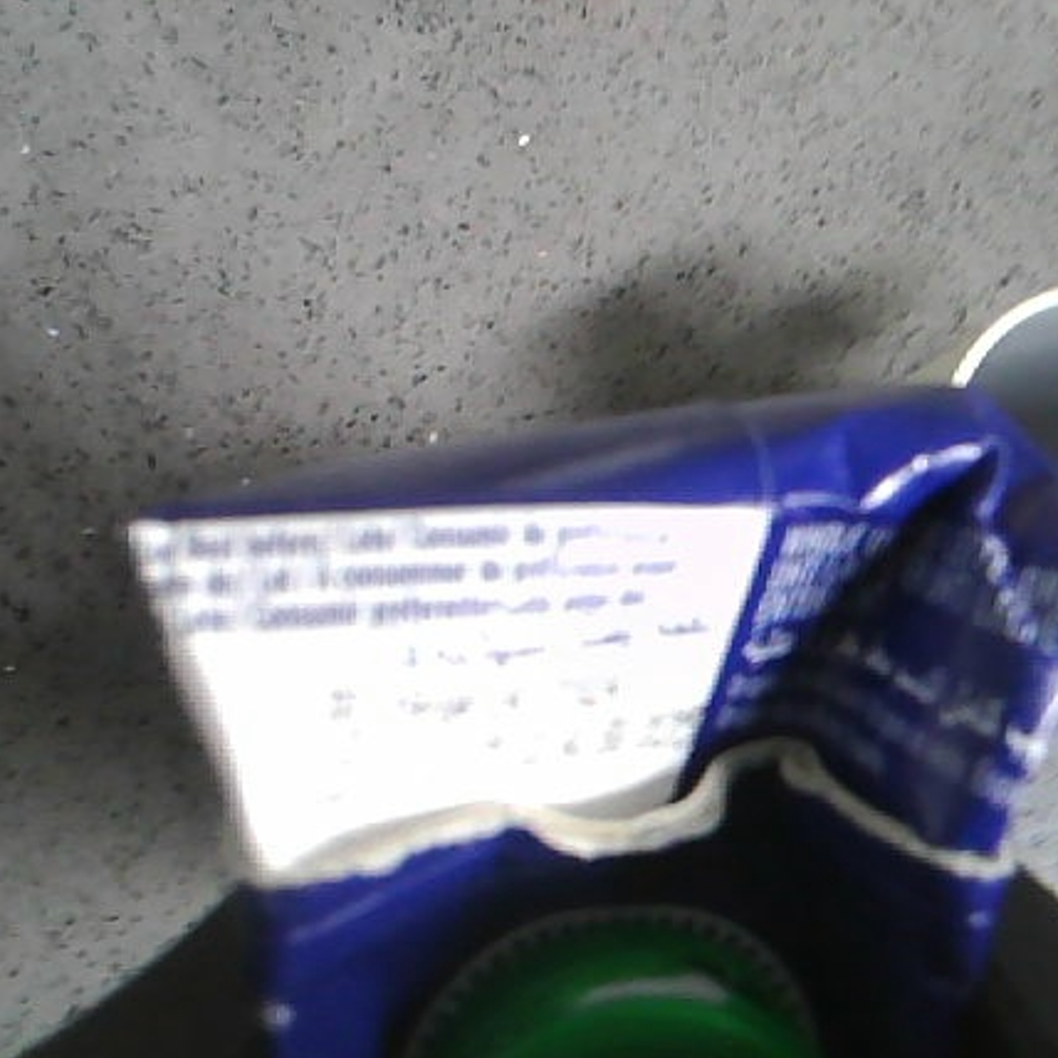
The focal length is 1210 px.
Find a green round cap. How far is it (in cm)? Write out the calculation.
Location: (629, 1034)
Endpoints: (418, 1033), (809, 1033)
Span in pixels = 809 - 418 = 391 px
Actual span ≈ 2.5 cm
Distance from the camera = focal length · actual span / span in pixels = 1210 · 2.5 / 391 = 7.7 cm
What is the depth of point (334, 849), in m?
0.071
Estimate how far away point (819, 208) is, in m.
0.345
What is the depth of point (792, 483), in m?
0.074
